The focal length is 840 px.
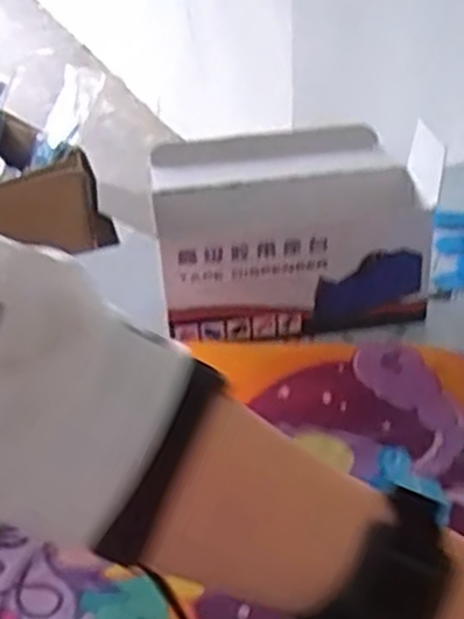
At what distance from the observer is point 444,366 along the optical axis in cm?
60.5

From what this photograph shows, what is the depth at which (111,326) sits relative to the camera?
11.19 inches

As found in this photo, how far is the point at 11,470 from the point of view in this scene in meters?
0.263

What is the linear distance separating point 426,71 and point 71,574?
1.174m

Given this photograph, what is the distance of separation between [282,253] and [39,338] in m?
0.387

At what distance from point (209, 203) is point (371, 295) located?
0.147m

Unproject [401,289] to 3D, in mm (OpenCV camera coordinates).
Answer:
(135, -16, 668)

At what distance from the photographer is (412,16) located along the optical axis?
1.397 m

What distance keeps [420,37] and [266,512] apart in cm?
126.4

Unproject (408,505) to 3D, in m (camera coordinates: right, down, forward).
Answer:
(0.064, 0.071, 0.302)

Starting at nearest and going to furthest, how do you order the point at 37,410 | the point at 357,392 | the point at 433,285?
the point at 37,410 < the point at 357,392 < the point at 433,285

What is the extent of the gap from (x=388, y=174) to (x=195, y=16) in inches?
59.90

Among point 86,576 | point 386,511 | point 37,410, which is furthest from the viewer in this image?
point 86,576

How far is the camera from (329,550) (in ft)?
0.945

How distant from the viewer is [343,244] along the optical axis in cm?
64.1

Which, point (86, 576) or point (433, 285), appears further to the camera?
point (433, 285)

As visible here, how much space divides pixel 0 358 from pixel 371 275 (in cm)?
43.7

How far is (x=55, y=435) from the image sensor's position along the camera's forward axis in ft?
0.875

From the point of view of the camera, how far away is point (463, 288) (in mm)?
734

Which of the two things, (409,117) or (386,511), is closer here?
(386,511)

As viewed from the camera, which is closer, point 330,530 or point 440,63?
point 330,530

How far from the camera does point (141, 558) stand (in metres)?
0.309

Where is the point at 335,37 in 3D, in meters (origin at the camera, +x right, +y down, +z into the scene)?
(0.193, -0.506, 1.576)
